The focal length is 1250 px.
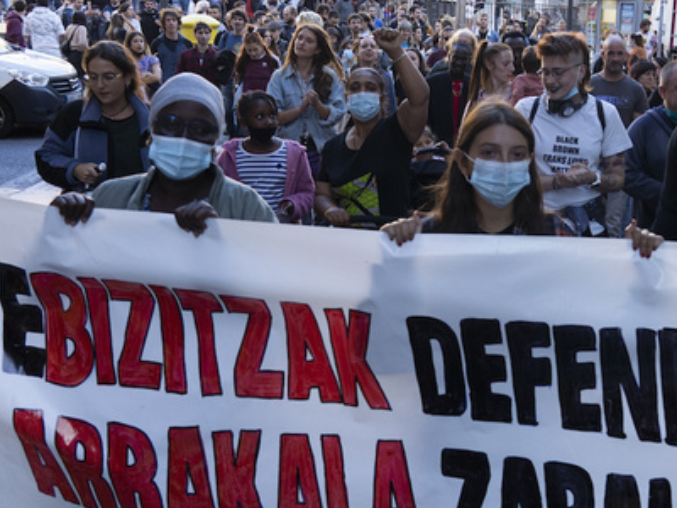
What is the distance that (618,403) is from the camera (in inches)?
124

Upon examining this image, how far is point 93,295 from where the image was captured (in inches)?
138

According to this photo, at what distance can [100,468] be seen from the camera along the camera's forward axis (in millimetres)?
3396

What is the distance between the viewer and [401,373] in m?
3.29

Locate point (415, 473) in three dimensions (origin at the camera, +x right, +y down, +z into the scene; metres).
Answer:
(0.20, 0.57, 3.24)

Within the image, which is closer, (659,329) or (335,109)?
(659,329)

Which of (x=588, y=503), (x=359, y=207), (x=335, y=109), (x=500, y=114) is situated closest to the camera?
(x=588, y=503)

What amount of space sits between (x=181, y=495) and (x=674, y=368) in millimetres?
1331

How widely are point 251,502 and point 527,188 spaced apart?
1225 mm

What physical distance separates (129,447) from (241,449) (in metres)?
0.31

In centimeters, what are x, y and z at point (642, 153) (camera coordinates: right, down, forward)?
(158, -52, 644)

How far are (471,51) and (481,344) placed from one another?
6100 millimetres

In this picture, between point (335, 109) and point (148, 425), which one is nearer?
point (148, 425)

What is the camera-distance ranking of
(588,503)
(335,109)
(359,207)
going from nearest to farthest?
(588,503) → (359,207) → (335,109)

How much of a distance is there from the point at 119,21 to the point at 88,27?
15.2ft

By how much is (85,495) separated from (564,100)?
3.39 m

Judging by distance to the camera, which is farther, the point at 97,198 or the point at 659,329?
the point at 97,198

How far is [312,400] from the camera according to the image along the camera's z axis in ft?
10.9

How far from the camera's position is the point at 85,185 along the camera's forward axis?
5372mm

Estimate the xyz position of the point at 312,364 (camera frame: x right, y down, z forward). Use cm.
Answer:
(-7, 30, 334)

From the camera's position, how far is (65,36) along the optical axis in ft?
69.6

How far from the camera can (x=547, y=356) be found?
3219 millimetres

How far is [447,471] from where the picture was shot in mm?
3226
